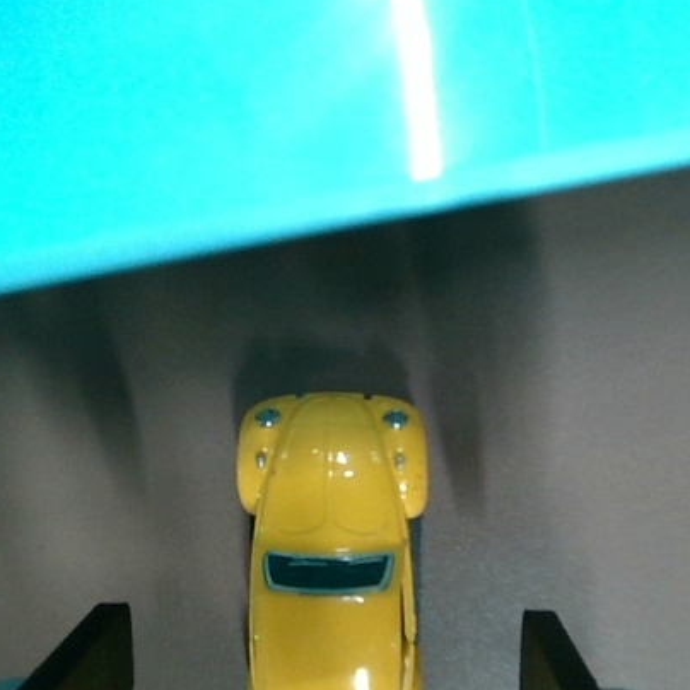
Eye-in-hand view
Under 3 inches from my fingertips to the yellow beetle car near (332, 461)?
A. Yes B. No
A.

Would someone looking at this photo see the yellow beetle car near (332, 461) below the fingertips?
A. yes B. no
B.

